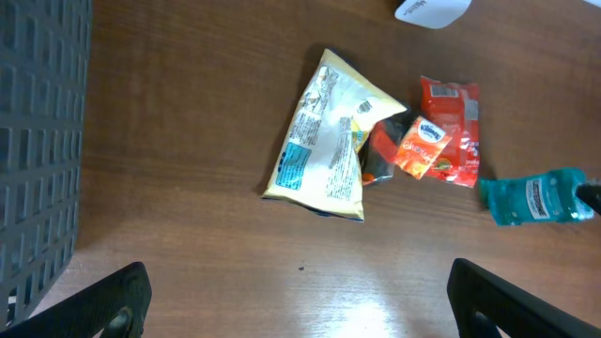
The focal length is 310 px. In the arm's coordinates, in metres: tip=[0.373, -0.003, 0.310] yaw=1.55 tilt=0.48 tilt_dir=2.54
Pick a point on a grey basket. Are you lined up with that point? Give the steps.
Grey basket: pixel (44, 24)
Where the gripper would land: (234, 179)
Error right in the picture ~ -0.146 m
Error up in the picture ~ 0.129 m
Picture right, in the arm's axes = (cos(yaw), sin(yaw)) = (cos(1.55), sin(1.55)) = (0.021, 1.000)
Picture up, in the arm's axes = (-sin(yaw), cos(yaw)) = (-1.000, 0.021)
Move = error right * picture right + error up * picture up = -0.146 * (0.021, 1.000) + 0.129 * (-1.000, 0.021) = (-0.132, -0.143) m
Target = tip + move = (0.373, -0.003) + (-0.132, -0.143) = (0.241, -0.146) m
Length of the move = sqrt((-0.132)**2 + (-0.143)**2) = 0.195 m
Lined up (within 0.02 m)? 0.195 >= 0.02, so no
